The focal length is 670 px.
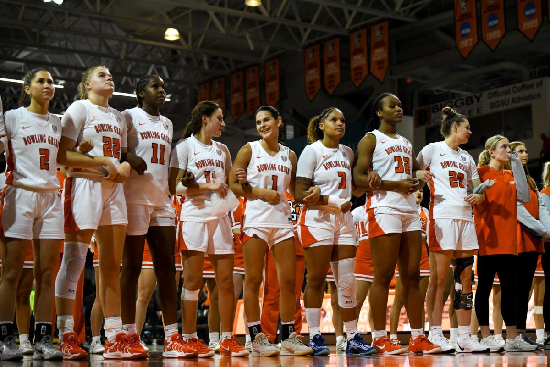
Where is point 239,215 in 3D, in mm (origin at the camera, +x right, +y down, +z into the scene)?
(-373, 344, 7102)

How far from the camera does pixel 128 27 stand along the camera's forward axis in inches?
645

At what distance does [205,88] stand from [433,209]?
14587 mm

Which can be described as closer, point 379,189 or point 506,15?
point 379,189

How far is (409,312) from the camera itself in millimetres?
5133

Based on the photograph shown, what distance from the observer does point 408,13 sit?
15.9 m

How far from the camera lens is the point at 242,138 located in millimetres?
21516

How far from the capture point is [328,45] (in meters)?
15.9

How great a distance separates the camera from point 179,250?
4.85 metres

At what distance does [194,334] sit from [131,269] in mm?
656

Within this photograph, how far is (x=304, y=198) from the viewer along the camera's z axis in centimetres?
506

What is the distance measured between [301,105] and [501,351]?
1393cm

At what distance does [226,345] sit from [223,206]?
39.7 inches

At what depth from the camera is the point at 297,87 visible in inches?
754

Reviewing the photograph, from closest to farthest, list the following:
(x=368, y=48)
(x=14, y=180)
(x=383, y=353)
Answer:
(x=14, y=180) → (x=383, y=353) → (x=368, y=48)

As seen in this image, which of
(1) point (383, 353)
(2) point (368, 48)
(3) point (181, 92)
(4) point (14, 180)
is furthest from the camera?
(3) point (181, 92)

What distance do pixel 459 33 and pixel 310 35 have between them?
20.3 ft

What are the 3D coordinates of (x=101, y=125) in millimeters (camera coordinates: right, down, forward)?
(-1172, -394, 4500)

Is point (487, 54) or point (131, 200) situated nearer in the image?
point (131, 200)

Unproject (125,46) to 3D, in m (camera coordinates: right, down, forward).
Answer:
(-3.87, -3.55, 17.31)

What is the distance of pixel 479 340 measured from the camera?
24.4 feet

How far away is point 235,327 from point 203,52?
9.46 meters

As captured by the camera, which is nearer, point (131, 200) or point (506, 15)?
point (131, 200)
